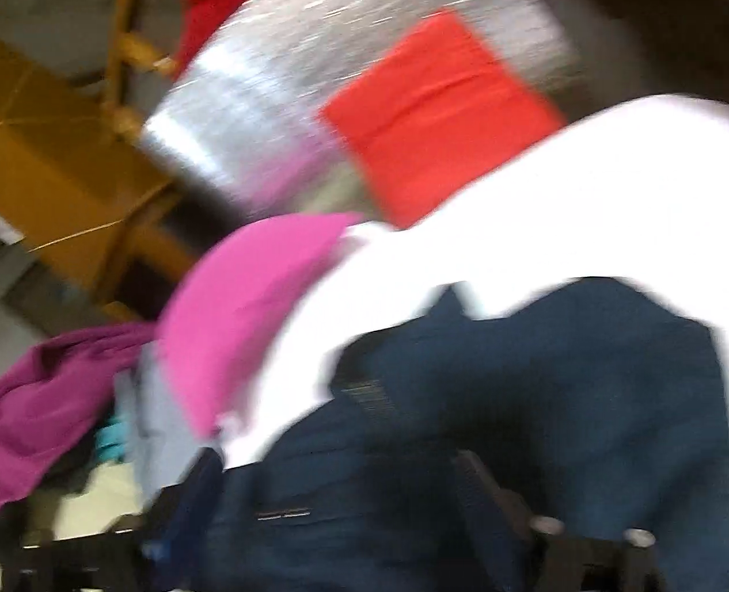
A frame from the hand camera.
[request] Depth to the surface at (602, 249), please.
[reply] 28.5cm.
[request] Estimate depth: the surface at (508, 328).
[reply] 27.3cm.
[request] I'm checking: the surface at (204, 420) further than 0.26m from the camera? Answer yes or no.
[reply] Yes.
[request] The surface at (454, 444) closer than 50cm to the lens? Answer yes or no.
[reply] Yes.
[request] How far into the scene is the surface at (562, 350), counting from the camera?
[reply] 22.3cm.
